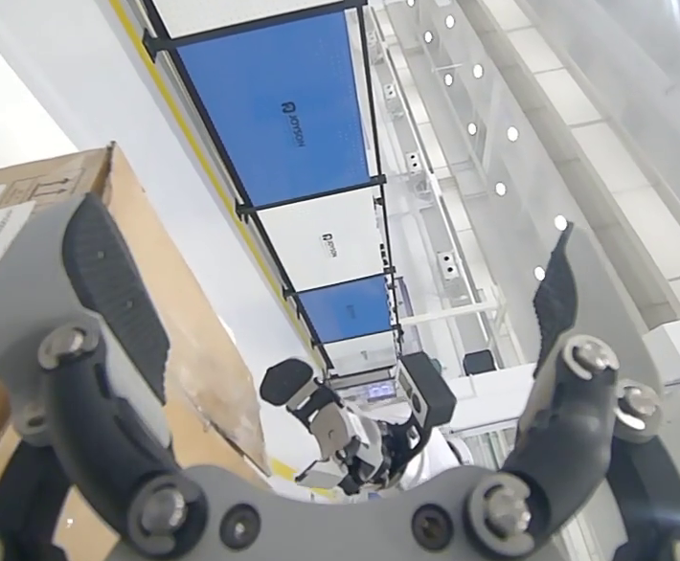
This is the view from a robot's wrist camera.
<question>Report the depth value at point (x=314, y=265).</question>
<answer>It's 426.0 cm away.</answer>
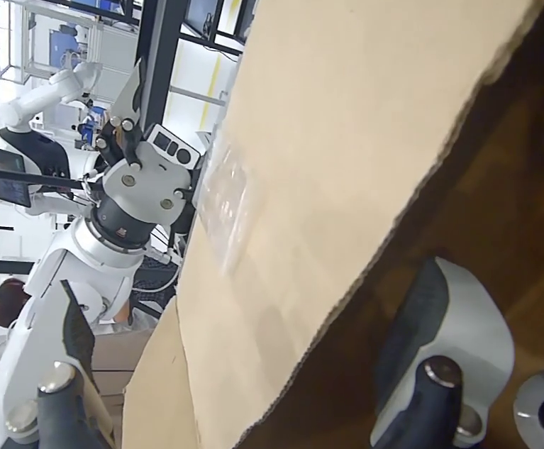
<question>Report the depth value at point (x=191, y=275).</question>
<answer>It's 18.3 cm away.</answer>
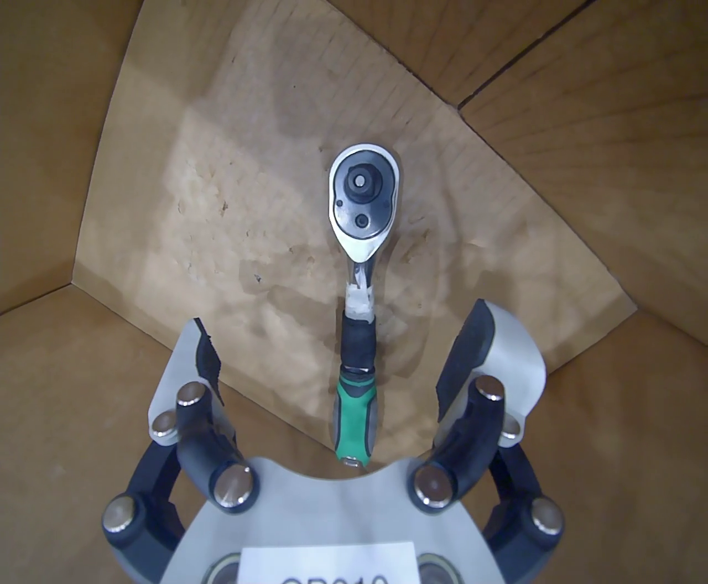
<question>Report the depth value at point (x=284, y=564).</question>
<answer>It's 5.0 cm away.</answer>
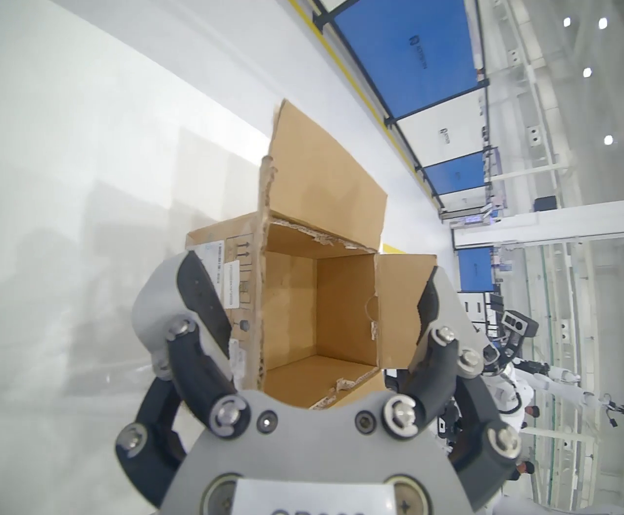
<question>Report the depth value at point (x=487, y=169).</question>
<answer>It's 374.3 cm away.</answer>
